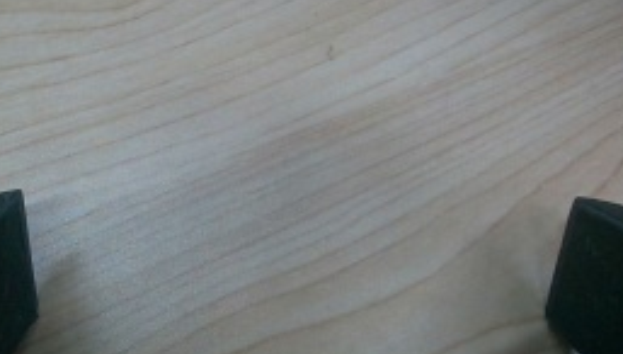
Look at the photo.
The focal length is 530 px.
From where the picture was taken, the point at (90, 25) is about 12 centimeters away.
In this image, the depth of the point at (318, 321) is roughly 9 centimeters.
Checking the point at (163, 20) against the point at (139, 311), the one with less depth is the point at (139, 311).
